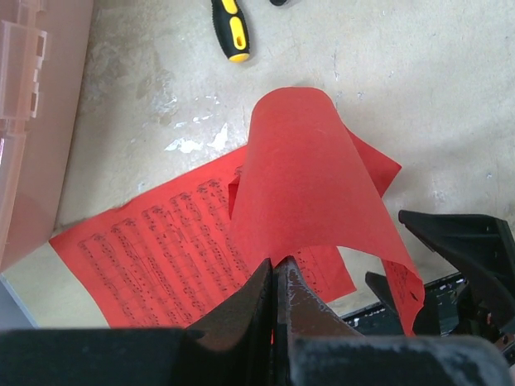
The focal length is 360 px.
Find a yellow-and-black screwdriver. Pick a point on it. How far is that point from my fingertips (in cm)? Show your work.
Where the fingertips would meet: at (279, 262), depth ≈ 14.8 cm
Yellow-and-black screwdriver: at (238, 40), depth ≈ 33.5 cm
Ahead = object depth - fingertip depth = 33.5 - 14.8 = 18.7 cm
Right of the fingertips ≈ -4.9 cm
Down from the fingertips ≈ -17.7 cm
Straight-line distance = √(ahead² + right² + down²) = √(18.7² + (-4.9)² + (-17.7)²) = 26.2 cm
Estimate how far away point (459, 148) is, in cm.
38.0
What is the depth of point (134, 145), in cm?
39.0
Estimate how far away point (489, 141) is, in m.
0.377
